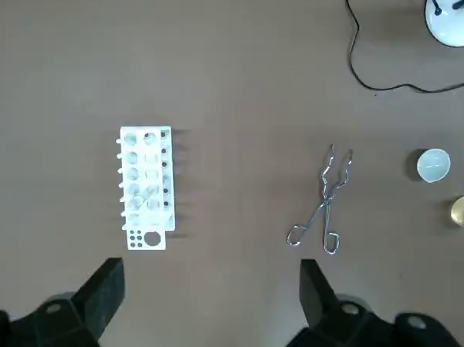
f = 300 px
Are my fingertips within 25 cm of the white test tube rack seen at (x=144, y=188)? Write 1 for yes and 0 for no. 0
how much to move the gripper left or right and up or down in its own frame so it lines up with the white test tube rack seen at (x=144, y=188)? left 14.9 cm; down 3.7 cm
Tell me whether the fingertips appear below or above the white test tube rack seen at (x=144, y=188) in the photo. below
